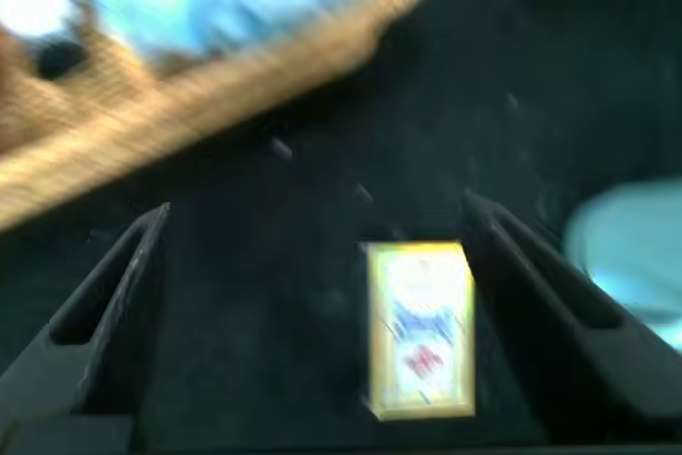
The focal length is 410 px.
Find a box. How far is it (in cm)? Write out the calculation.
Location: (421, 330)
Opposite edges: (418, 240), (422, 418)
Span in pixels = √((422 - 418)² + (418 - 240)²) = 178 px
True span ≈ 10.4 cm
Depth = focal length · true span / span in pixels = 410 · 10.4 / 178 = 24.0 cm
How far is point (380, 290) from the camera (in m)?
0.236
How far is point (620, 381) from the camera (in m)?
0.067
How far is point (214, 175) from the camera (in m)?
0.243
